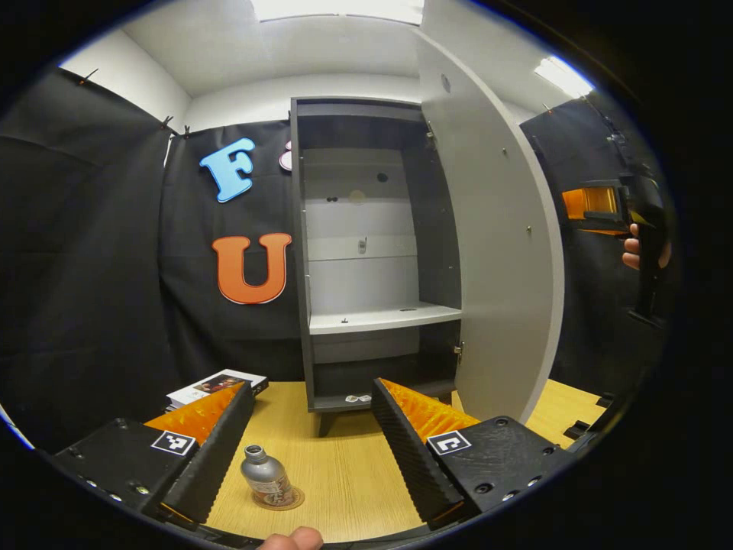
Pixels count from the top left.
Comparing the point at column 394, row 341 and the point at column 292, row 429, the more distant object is the point at column 394, row 341.
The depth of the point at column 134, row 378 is 470 millimeters.
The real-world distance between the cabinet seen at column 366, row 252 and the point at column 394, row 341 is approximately 317 millimeters.
